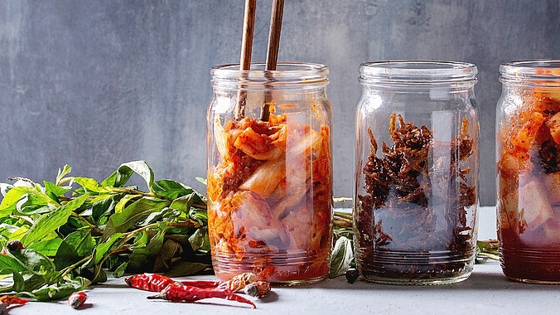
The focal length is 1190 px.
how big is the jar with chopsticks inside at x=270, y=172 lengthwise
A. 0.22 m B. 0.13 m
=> B. 0.13 m
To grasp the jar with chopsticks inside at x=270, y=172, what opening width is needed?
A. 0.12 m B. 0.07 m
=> B. 0.07 m
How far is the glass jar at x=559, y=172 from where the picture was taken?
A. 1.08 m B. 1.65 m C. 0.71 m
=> C. 0.71 m
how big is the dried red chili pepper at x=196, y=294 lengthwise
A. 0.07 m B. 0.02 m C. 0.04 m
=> A. 0.07 m
